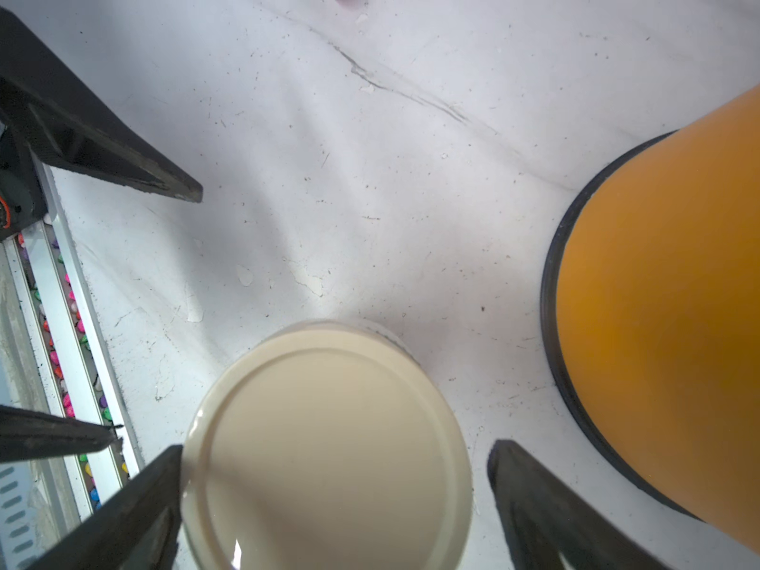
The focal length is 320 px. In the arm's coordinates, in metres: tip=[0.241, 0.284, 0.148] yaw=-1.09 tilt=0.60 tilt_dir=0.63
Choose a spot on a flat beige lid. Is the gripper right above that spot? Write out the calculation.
Flat beige lid: pixel (326, 444)
Where the gripper would land: (339, 461)
Gap right in the image ≈ -0.003 m
Gap up in the image ≈ 0.007 m
Image right, in the arm's axes = (cos(yaw), sin(yaw)) = (cos(-1.09), sin(-1.09)) = (0.462, -0.887)
Image up, in the arm's axes = (-sin(yaw), cos(yaw)) = (0.887, 0.462)
Move = gap right * image right + gap up * image up = -0.003 * (0.462, -0.887) + 0.007 * (0.887, 0.462) = (0.005, 0.006) m
Goal = tip + move = (0.241, 0.284) + (0.005, 0.006) = (0.246, 0.290) m
Distance to move = sqrt(0.005^2 + 0.006^2) = 0.008 m
Lined up (within 0.02 m)? 0.008 < 0.02, so yes
